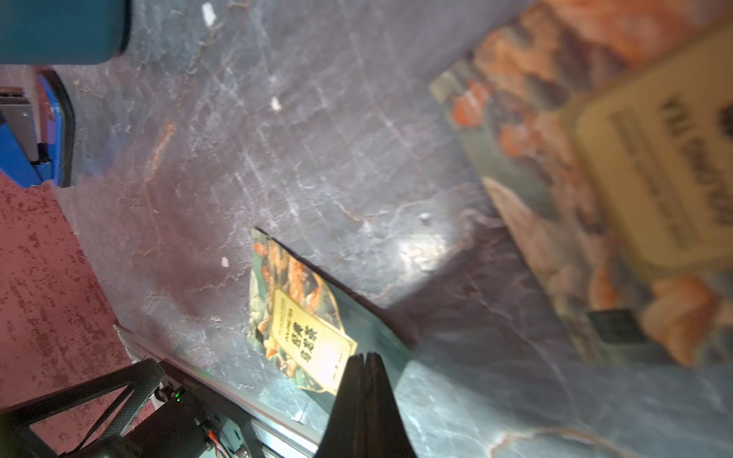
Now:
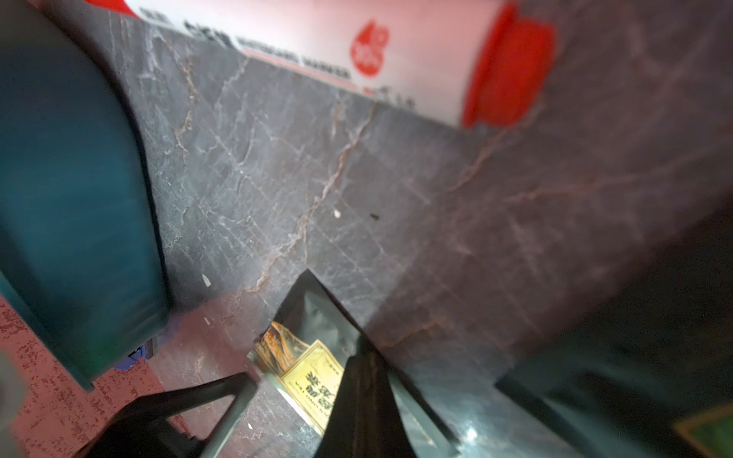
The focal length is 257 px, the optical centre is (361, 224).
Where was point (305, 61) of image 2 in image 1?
out of view
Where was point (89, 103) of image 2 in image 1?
out of view
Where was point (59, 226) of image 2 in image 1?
out of view
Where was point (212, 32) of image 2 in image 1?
out of view
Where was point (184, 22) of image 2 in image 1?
out of view
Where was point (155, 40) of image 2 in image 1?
out of view
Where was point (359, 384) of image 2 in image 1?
on the gripper
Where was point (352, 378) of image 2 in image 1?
on the gripper
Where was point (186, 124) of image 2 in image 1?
out of view
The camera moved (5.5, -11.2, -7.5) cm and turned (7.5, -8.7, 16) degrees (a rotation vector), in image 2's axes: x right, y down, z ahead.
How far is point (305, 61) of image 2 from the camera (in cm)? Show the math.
Same point in image 1: out of view, so can't triangulate
Depth by eye ≈ 4.9 cm
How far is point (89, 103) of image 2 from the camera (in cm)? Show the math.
Same point in image 1: out of view, so can't triangulate
Depth by eye ≈ 11.4 cm
